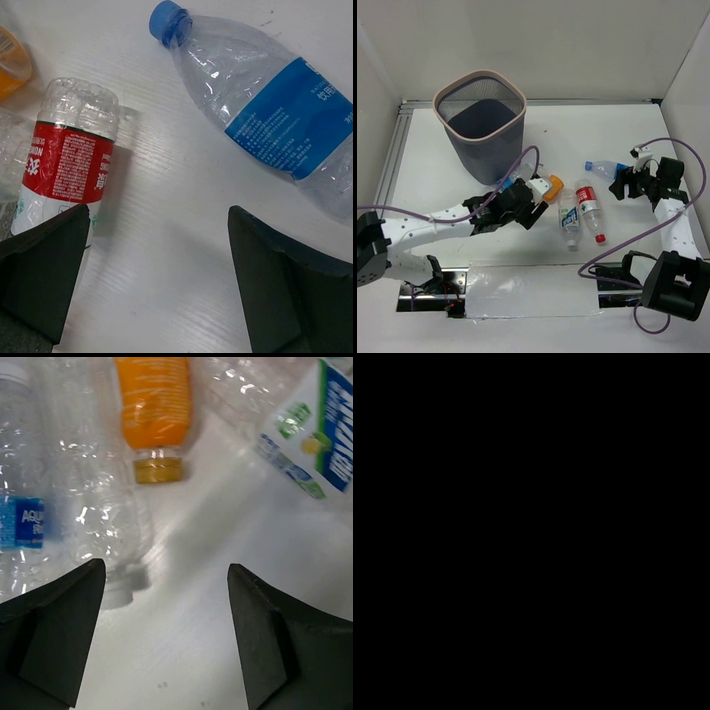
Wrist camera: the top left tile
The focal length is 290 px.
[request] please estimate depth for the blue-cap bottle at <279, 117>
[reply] The camera is 19.5 cm from the blue-cap bottle at <279, 117>.
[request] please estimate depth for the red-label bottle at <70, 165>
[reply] The camera is 20.6 cm from the red-label bottle at <70, 165>.
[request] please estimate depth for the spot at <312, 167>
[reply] The camera is 18.7 cm from the spot at <312, 167>.
